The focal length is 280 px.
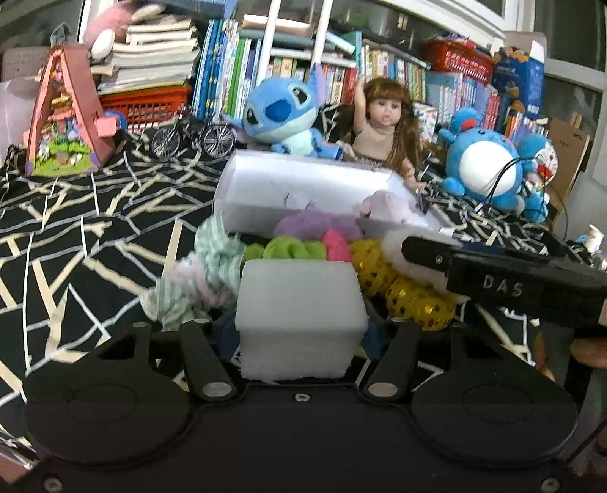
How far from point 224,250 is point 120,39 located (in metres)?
0.60

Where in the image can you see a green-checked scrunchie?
(213, 258)

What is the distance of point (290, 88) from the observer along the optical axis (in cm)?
46.6

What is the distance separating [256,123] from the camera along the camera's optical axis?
0.49m

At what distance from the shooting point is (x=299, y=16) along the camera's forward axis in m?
0.69

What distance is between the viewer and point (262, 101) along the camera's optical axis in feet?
1.52

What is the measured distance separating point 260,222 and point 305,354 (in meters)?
0.21

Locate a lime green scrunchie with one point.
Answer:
(292, 248)

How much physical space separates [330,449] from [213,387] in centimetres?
3.2

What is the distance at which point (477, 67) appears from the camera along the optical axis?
24.13 inches

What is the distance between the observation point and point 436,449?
3.7cm

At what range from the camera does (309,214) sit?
0.25 meters

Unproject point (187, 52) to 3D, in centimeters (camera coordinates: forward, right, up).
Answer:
(44.1, -22.7, 37.4)

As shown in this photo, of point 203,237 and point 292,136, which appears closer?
point 203,237

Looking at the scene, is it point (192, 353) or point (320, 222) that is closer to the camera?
point (192, 353)

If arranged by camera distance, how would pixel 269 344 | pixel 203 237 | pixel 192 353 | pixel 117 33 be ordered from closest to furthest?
pixel 192 353, pixel 269 344, pixel 203 237, pixel 117 33

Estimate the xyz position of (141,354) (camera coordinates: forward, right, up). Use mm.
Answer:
(68, -47, -33)

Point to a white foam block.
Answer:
(300, 319)

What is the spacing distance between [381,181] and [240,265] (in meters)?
0.42

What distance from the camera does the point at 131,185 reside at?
14.42 inches

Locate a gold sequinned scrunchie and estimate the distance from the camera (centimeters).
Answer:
[410,292], 20.6 centimeters
